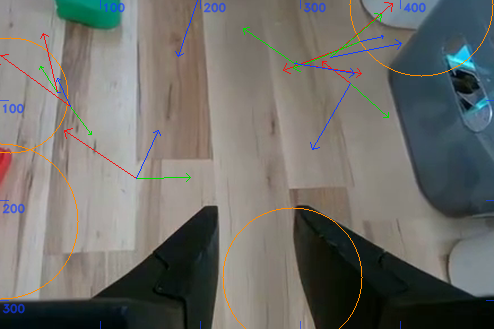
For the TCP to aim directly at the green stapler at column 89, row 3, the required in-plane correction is 93 millimetres left and 66 millimetres up.
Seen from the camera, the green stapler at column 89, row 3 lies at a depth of 217 millimetres.
